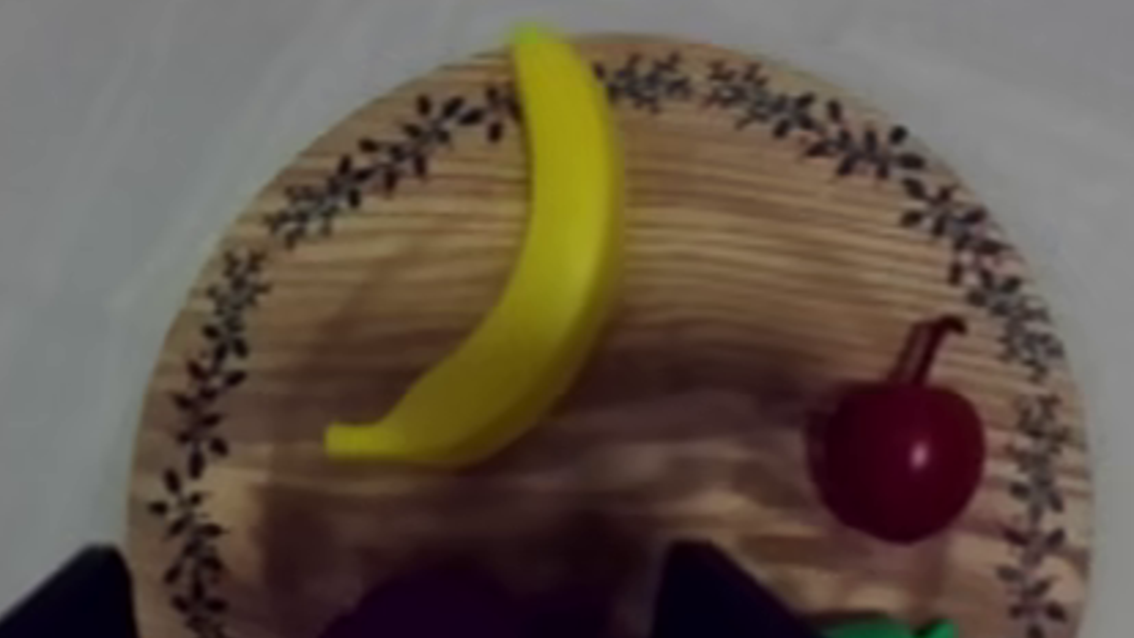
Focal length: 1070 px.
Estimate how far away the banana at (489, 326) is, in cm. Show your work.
True size ≈ 13.0 cm
Edges: (425, 464), (601, 87)
Apparent size = sqrt((601 - 425)^2 + (464 - 87)^2) = 416 px
Distance = focal length * true size / apparent size = 1070 * 13.0 / 416 = 33.4 cm
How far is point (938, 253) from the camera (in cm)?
30.7
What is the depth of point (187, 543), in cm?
34.4
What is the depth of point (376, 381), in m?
0.34
